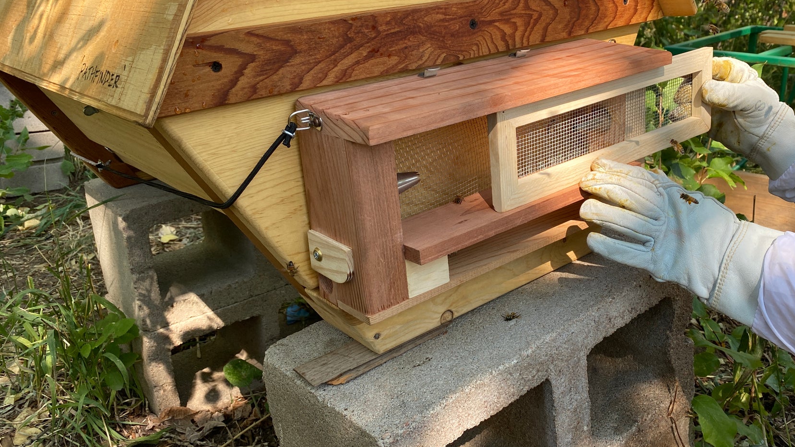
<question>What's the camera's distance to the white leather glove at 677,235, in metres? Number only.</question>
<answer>0.995</answer>
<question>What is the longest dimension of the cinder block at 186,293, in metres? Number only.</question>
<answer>0.372</answer>
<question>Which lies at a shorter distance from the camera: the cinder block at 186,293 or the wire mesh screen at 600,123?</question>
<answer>wire mesh screen</answer>
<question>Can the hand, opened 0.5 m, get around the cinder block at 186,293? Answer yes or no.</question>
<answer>Yes.</answer>
